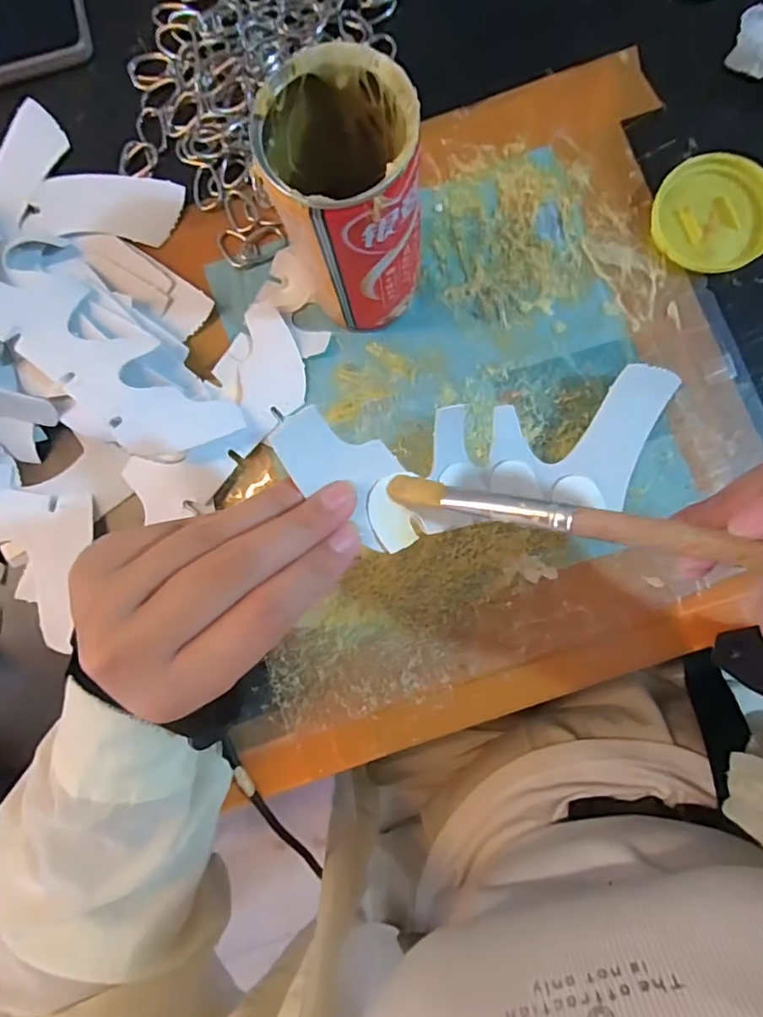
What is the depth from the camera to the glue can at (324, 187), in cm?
25.8
